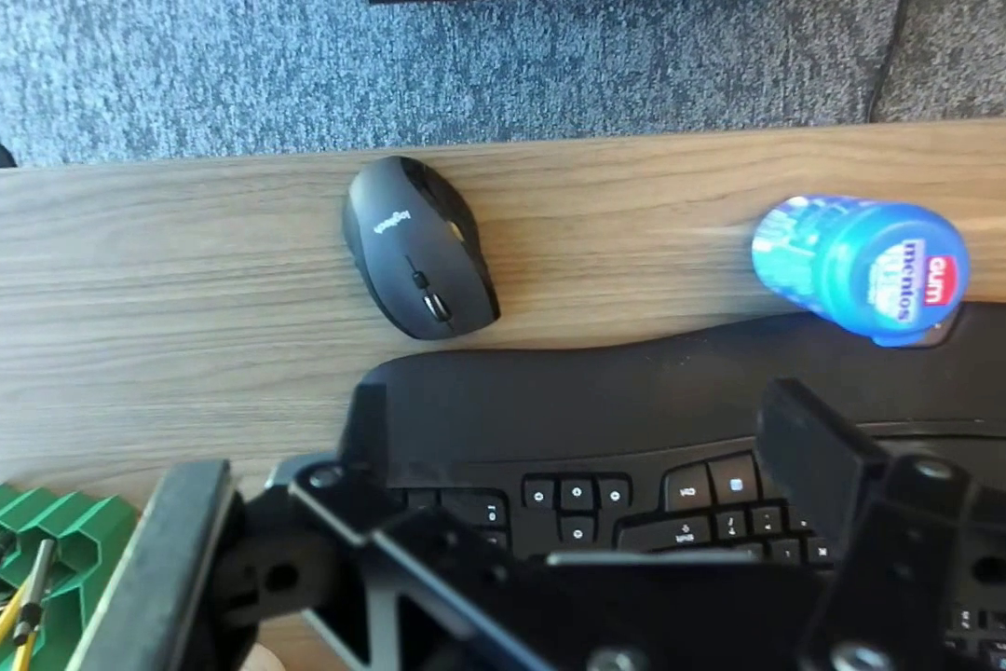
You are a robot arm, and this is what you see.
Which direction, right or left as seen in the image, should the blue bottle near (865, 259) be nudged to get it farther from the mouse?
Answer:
right
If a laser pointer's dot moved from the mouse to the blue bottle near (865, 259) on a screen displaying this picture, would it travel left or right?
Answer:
right
